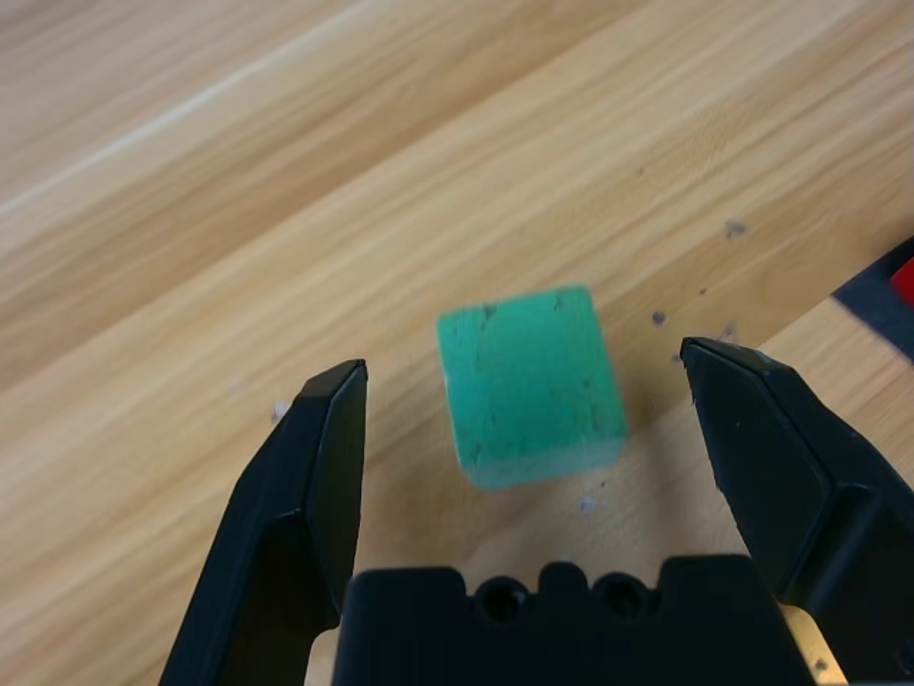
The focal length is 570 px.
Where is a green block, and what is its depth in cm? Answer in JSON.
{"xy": [530, 382], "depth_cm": 13.1}
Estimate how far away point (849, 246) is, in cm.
17.7
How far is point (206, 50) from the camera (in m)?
0.26
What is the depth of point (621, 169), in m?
0.20
